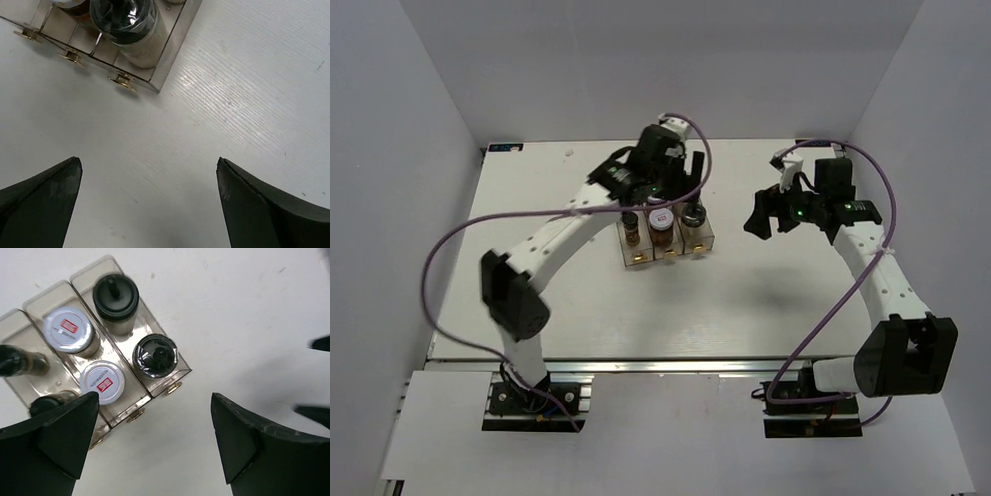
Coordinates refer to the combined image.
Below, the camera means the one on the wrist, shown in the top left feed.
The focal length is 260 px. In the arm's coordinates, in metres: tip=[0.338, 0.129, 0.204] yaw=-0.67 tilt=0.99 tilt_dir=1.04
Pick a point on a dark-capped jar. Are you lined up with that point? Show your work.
Dark-capped jar: at (123, 7)
Where the gripper would land if lowered vertically: (183, 160)
Error right in the picture ~ -0.043 m
Error up in the picture ~ 0.140 m
Picture right, in the arm's axes = (cos(yaw), sin(yaw)) = (cos(-0.67), sin(-0.67)) = (0.784, -0.621)
Picture up, in the arm's axes = (-sin(yaw), cos(yaw)) = (0.621, 0.784)
Move = error right * picture right + error up * picture up = -0.043 * (0.784, -0.621) + 0.140 * (0.621, 0.784) = (0.053, 0.136) m
Target = tip + move = (0.338, 0.129) + (0.053, 0.136) = (0.391, 0.265) m
Length of the move = sqrt(0.053**2 + 0.136**2) = 0.146 m
Lined up (within 0.02 m)? 0.146 >= 0.02, so no
